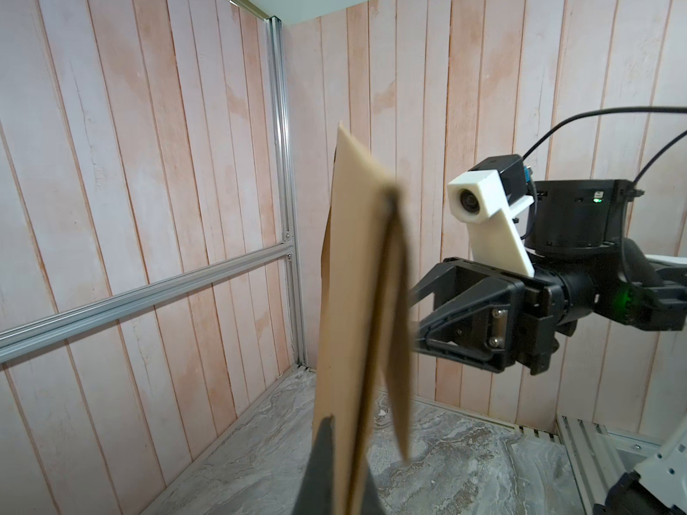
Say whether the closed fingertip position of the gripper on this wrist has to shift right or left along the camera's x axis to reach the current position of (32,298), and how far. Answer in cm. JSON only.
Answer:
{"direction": "left", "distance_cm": 44.4}

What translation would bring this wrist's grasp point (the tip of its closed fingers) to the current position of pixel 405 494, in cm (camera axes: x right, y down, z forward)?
(11.7, 35.7, 43.2)

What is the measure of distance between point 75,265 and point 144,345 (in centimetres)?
17.8

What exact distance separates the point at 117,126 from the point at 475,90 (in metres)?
0.710

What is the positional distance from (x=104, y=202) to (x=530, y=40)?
0.848 metres

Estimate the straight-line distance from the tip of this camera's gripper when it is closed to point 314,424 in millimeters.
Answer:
43

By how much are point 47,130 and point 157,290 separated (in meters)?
0.277

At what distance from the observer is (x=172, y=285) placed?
566 mm

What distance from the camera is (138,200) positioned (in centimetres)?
52.6

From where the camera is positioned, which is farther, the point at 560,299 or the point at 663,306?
the point at 663,306

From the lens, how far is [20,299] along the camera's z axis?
1.277 ft

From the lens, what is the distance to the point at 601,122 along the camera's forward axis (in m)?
0.572

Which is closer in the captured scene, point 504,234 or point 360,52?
point 504,234

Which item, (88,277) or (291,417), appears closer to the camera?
(88,277)

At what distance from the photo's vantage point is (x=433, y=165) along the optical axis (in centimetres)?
71.3

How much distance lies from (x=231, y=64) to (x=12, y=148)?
46.0cm

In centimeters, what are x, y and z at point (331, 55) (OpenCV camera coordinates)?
(-3.3, -48.9, 75.6)

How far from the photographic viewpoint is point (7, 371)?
1.237 ft

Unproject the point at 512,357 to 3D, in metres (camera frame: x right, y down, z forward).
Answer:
(0.120, 0.067, 0.207)

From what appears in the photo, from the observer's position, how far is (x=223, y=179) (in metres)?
0.690

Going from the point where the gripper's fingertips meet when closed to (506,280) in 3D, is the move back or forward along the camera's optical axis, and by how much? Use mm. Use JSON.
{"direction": "forward", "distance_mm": 116}

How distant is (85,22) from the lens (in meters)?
0.450

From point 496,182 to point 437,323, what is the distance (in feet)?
0.329

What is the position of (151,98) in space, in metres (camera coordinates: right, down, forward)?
(-0.362, -0.280, 0.541)

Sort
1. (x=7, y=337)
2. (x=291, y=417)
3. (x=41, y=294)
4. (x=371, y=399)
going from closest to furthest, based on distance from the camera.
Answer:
(x=371, y=399)
(x=7, y=337)
(x=41, y=294)
(x=291, y=417)

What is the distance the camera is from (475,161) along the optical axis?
67.3cm

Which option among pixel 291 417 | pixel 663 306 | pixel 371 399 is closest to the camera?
pixel 371 399
